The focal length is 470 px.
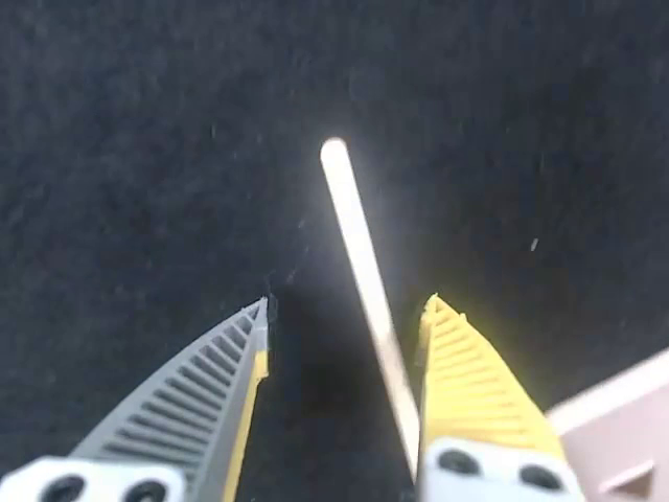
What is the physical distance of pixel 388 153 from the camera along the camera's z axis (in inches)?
4.36

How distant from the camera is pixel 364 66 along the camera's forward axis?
103 mm

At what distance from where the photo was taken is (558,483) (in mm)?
72

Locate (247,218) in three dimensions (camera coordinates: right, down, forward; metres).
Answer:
(-0.018, -0.006, 0.114)

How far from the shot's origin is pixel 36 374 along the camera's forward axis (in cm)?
12.7

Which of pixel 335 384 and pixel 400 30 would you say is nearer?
pixel 400 30

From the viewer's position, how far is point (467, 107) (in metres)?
0.108

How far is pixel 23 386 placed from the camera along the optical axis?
128mm

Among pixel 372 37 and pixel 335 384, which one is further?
pixel 335 384

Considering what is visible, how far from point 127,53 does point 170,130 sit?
0.017 m

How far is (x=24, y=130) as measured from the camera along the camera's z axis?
0.103 meters

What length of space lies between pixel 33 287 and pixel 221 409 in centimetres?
6.2

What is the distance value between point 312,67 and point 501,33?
0.041 metres

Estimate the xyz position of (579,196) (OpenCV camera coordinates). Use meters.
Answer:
(0.064, -0.012, 0.119)

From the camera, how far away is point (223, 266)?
11.9 cm

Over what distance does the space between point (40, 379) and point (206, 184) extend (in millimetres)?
72

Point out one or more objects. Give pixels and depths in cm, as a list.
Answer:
- chopstick [353, 235]: 11.8 cm

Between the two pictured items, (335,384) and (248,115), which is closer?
(248,115)
